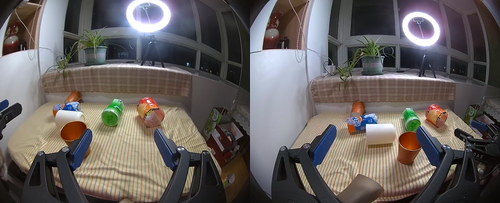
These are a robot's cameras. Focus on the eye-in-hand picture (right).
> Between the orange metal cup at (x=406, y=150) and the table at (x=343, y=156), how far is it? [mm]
196 millimetres.
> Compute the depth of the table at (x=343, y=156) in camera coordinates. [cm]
25.5 centimetres.
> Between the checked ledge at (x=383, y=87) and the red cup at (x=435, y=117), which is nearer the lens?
The red cup.
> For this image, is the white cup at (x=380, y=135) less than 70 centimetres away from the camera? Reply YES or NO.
YES.
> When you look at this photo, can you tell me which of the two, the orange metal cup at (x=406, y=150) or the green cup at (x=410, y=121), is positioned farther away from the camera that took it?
The green cup.
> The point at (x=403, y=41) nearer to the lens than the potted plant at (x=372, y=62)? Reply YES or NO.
NO.
